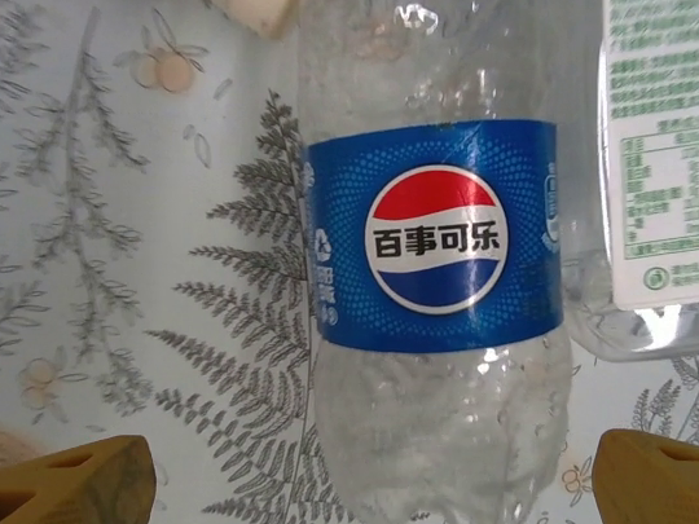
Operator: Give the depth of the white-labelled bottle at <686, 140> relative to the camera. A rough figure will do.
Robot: approximately 0.10 meters
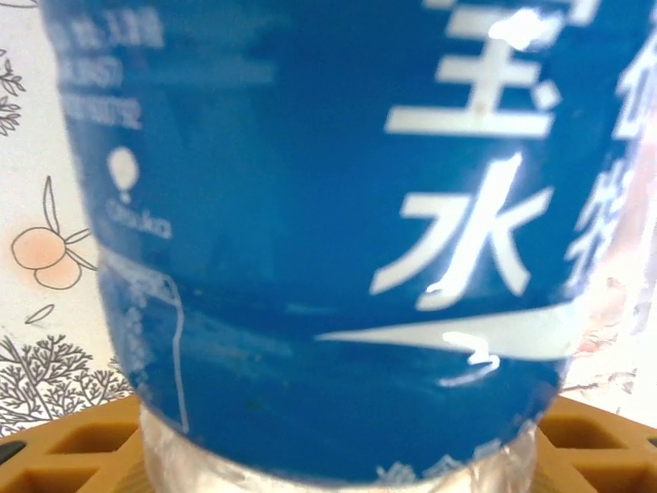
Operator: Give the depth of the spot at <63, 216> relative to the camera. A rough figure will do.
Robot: approximately 0.08 meters
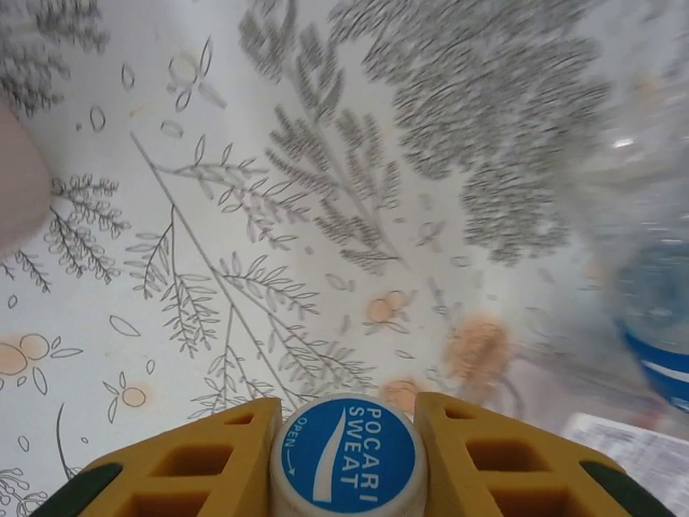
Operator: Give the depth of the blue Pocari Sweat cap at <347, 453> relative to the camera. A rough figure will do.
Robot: approximately 0.08 meters
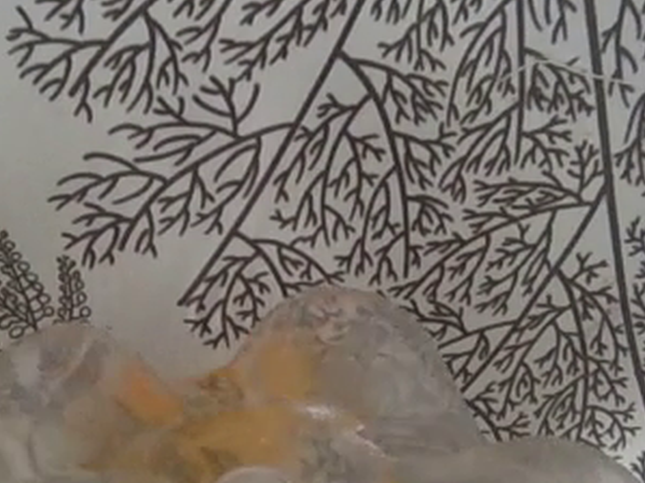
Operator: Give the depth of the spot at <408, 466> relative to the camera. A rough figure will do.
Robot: approximately 0.07 meters
